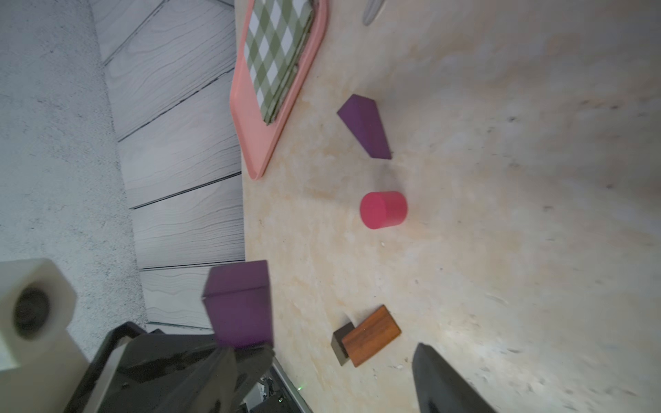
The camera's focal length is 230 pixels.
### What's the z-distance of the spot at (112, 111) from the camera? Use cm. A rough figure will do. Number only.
47

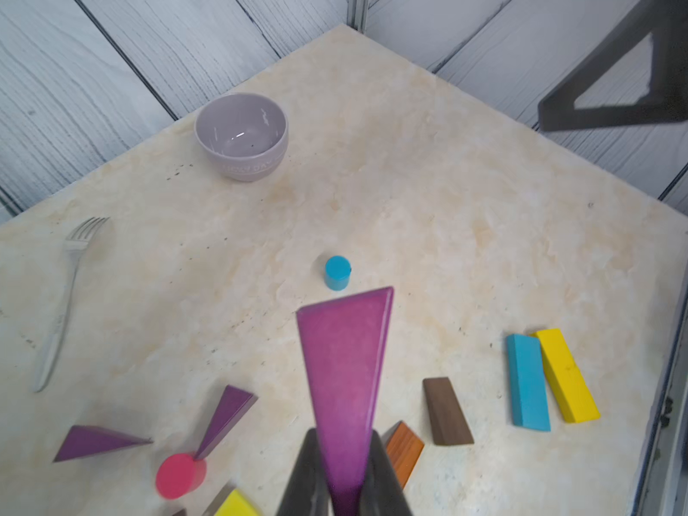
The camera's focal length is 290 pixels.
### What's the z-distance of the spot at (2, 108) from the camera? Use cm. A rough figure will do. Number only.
32

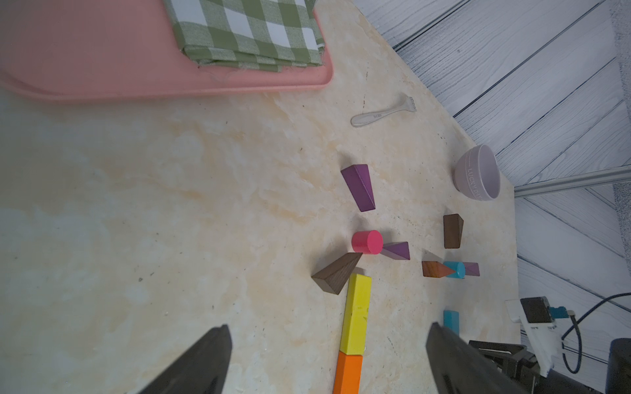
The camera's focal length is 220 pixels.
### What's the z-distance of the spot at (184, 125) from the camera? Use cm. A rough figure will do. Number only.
20

